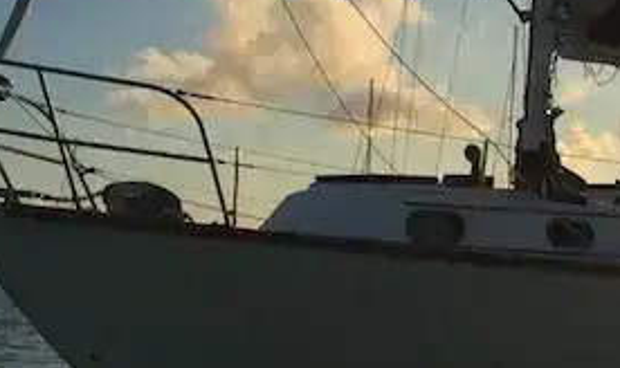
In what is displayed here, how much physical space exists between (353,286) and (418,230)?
1.74m

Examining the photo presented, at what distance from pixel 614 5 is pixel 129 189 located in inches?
243

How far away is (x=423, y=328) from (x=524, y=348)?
1.04 metres

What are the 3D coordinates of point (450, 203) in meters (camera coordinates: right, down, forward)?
(1.38, 0.19, 11.39)

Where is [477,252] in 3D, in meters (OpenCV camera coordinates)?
(1.44, 0.59, 9.92)

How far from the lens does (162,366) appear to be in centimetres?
1000

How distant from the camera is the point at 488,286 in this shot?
9.99 metres

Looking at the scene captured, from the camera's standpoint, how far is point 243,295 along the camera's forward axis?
967 centimetres

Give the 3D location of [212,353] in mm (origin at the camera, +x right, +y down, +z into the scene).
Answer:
(-792, 1400, 9906)

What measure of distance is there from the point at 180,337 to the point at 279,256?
3.55 ft

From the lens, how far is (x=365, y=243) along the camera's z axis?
9.69m

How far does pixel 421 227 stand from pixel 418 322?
1.52 metres

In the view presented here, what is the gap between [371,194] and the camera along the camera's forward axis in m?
11.5

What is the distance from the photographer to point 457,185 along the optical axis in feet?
39.6

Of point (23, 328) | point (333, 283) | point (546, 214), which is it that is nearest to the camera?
point (333, 283)

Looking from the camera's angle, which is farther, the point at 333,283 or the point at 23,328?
the point at 23,328

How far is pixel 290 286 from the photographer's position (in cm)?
965

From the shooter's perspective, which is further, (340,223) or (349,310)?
(340,223)

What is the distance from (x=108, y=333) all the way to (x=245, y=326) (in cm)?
114

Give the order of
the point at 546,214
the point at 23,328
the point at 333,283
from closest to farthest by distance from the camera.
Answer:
the point at 333,283 → the point at 546,214 → the point at 23,328

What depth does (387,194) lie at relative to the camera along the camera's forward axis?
11.5 m

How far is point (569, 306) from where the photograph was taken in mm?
10294

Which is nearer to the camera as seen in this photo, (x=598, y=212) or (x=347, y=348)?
(x=347, y=348)
